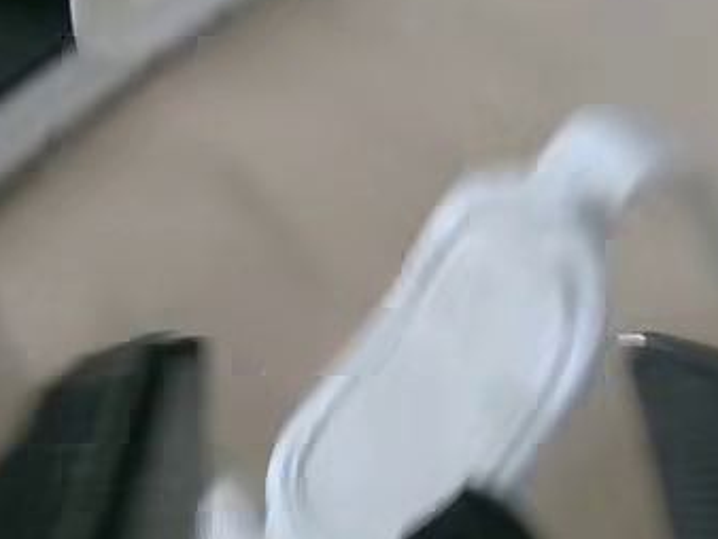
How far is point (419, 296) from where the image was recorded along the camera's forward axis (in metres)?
0.176

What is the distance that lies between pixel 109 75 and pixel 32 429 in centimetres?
26.3

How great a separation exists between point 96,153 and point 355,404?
178mm

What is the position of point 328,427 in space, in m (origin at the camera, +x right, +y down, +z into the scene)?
(-0.007, 0.033, 0.169)

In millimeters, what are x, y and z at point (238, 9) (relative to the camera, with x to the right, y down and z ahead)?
(-49, -106, 335)

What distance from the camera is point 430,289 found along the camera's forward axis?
174 millimetres

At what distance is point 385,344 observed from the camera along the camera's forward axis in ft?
0.576

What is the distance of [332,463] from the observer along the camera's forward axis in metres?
0.162

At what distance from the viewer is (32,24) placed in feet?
0.992

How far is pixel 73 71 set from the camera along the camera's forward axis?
30.0 centimetres

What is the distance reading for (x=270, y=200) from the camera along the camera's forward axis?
0.268 meters

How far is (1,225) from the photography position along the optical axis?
0.958 feet

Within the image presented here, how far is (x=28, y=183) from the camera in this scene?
0.301 metres

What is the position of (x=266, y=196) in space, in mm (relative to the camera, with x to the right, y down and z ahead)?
(-31, -24, 269)
